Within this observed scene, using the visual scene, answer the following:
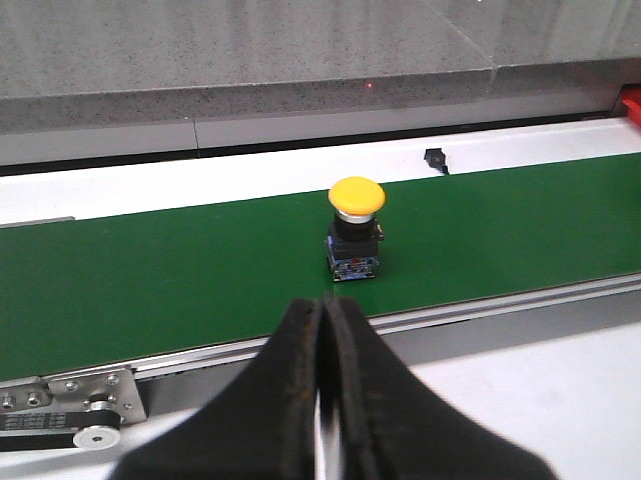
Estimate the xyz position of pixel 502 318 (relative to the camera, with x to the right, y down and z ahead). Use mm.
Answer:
(159, 89, 435)

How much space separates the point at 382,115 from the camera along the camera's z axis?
0.632 meters

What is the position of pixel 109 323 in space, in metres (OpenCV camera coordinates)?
(-0.144, 0.072, 0.336)

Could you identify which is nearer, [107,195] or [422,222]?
[422,222]

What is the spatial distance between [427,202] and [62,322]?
11.93 inches

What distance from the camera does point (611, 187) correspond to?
18.38 inches

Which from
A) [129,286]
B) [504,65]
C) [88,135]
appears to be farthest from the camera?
[504,65]

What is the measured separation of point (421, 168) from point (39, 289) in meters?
0.424

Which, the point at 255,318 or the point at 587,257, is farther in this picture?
the point at 587,257

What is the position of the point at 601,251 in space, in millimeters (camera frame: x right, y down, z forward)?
(227, 27, 401)

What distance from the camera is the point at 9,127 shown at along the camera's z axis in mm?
531

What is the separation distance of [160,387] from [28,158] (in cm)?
35.2

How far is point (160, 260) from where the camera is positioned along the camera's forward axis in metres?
0.381

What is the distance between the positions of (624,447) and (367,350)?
0.360m

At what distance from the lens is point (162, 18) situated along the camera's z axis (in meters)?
0.697

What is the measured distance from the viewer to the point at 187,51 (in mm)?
612

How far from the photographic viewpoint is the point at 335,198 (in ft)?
1.070

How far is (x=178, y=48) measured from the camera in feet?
2.030

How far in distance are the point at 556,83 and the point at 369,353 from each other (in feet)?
2.156

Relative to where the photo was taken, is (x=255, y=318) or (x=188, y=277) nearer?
(x=255, y=318)

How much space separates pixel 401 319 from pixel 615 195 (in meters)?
0.258

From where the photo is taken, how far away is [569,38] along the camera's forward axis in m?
0.685

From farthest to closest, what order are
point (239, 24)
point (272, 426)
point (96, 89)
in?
point (239, 24) > point (96, 89) > point (272, 426)
